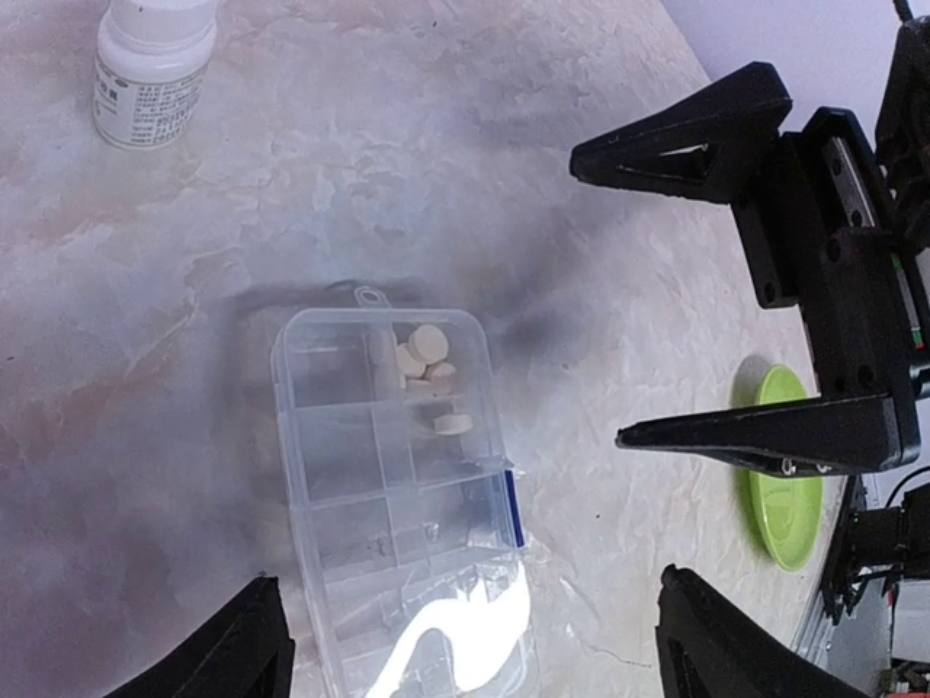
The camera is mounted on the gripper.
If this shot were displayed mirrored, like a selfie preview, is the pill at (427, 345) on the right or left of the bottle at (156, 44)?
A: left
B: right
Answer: A
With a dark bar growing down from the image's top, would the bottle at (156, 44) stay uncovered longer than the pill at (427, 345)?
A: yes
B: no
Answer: B
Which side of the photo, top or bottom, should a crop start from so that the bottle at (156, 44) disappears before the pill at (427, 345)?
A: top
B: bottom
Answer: A
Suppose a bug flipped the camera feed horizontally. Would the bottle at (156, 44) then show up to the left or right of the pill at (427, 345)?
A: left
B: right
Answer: B
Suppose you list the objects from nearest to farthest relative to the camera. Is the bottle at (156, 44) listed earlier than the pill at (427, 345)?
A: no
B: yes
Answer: B
